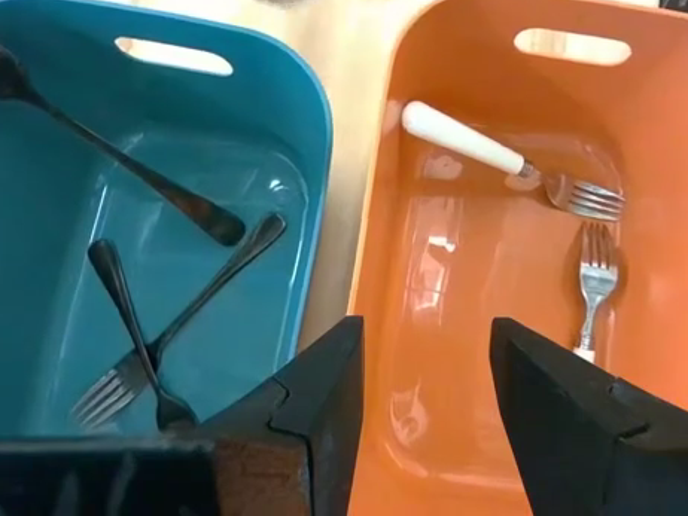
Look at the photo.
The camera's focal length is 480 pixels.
Robot self-check: advance 10 cm in gripper direction; still short of the glossy salmon bin near [679, 158]? Write 1 for yes and 0 for no. -> 1
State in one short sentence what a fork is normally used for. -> A fork is normally used for picking up and eating food.
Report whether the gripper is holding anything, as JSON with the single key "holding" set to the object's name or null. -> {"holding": null}
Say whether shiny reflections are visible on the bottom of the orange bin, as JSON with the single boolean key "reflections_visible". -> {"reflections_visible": true}
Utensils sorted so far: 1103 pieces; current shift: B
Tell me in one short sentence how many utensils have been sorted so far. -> So far, 1103 pieces have been sorted.
I want to touch the white-handled fork near [478, 144]. How should I move, in my own frame? -> Move the gripper 4.3 cm to the right, 1.9 cm up and 18.8 cm forward.
To point the jaws dead-on at the glossy salmon bin near [679, 158], how much should they move horizontally and vertically in the tool frame? -> Shift 16.2 cm to the right and 1.2 cm up.
